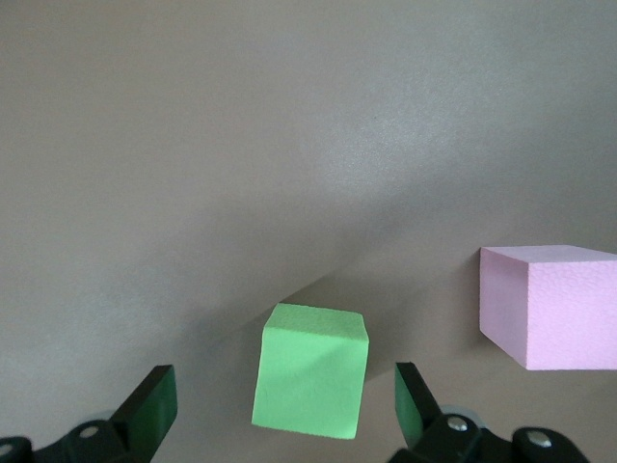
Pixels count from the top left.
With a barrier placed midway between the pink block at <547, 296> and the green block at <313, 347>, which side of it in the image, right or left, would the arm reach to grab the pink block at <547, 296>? right
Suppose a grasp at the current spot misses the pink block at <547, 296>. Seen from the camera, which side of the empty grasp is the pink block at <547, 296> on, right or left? right
